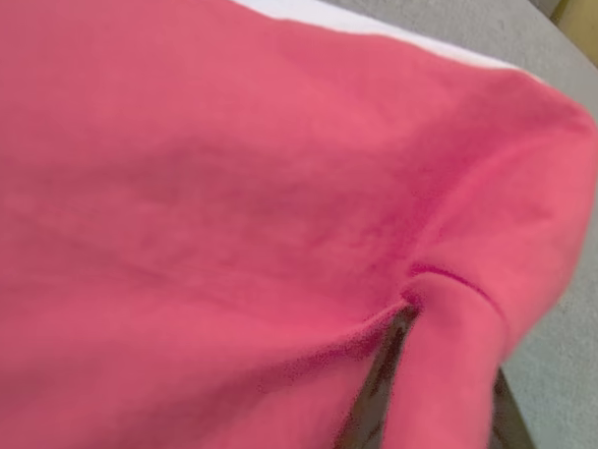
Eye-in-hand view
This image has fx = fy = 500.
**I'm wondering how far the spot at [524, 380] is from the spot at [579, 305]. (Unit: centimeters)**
5.2 centimeters.

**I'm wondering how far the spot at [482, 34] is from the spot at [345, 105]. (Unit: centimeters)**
12.3 centimeters.

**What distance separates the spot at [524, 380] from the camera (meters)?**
0.160 meters.

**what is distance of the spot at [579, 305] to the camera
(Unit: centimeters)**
18.8 centimeters.

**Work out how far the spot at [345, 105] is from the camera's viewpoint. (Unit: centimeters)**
14.6 centimeters.

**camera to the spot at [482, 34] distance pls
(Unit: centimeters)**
23.0 centimeters.

